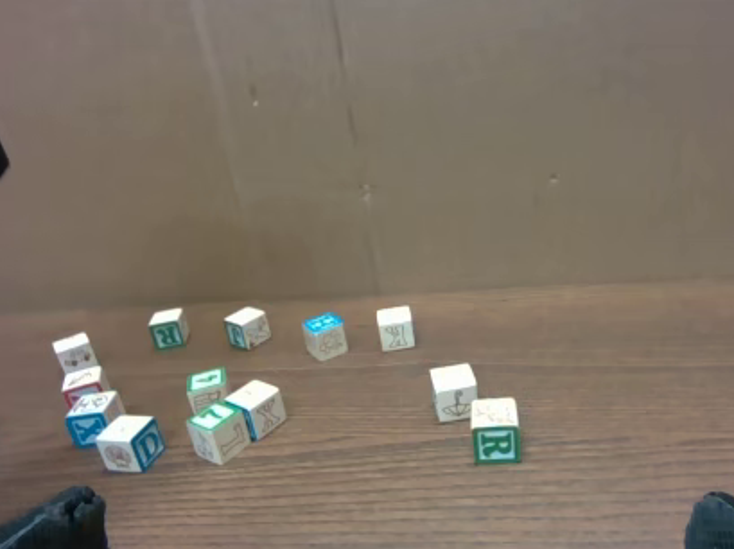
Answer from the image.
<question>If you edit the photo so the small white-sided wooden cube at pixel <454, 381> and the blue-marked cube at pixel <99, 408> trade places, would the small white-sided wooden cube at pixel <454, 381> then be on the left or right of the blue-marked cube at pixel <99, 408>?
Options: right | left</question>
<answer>left</answer>
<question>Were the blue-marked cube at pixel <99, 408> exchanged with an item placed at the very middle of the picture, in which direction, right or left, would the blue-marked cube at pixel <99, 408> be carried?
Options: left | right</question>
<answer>right</answer>
